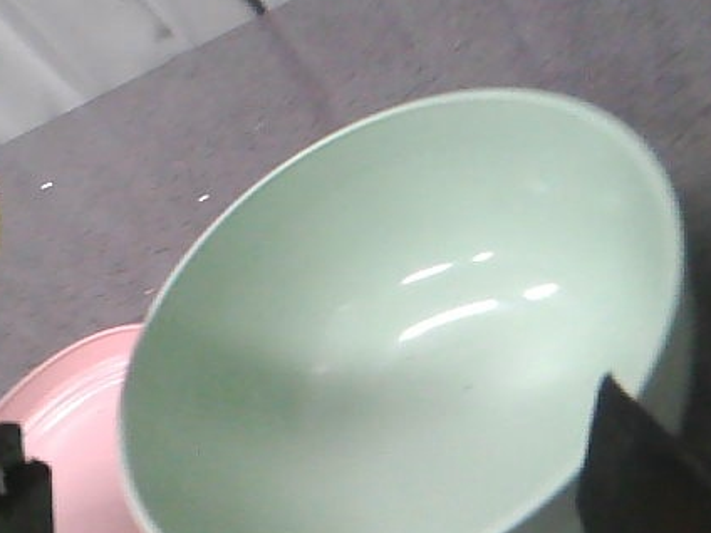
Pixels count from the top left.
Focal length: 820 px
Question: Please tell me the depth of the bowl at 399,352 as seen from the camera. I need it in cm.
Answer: 36 cm

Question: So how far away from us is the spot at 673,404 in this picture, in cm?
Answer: 22 cm

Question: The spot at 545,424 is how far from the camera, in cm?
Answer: 31 cm

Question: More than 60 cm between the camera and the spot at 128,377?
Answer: no

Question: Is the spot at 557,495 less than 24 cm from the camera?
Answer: yes

